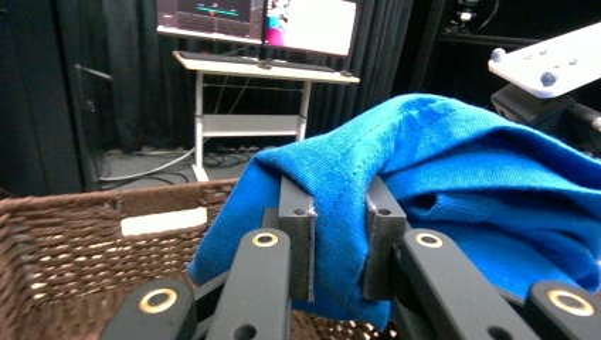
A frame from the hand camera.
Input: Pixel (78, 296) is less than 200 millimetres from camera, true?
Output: no
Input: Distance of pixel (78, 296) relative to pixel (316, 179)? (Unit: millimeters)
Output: 338
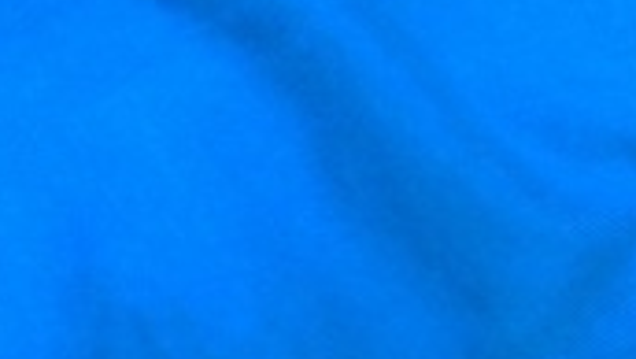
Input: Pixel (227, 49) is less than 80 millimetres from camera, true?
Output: no
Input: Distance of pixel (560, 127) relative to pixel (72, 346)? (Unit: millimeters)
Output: 68
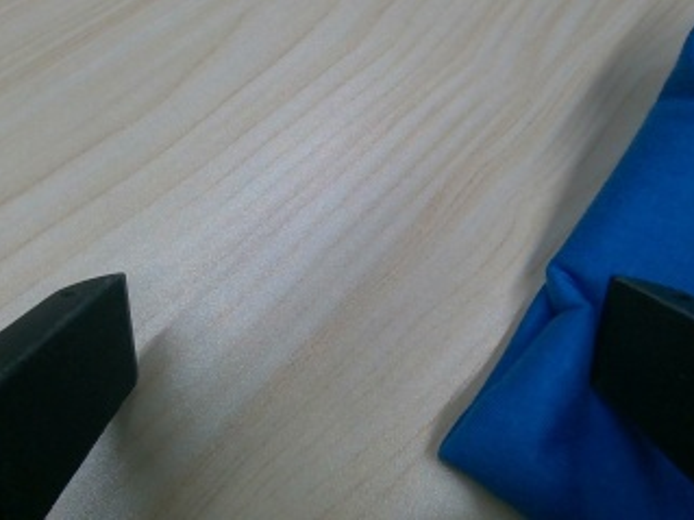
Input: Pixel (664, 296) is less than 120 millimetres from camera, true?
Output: yes
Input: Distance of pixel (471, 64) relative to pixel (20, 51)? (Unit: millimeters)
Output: 135
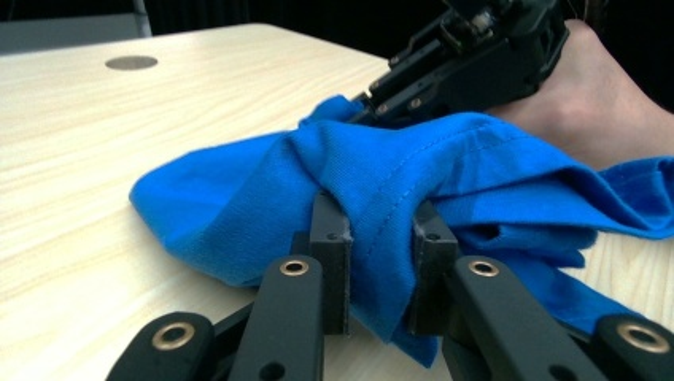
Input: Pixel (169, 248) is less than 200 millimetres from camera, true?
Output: yes
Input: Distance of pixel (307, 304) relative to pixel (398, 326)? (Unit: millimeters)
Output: 35
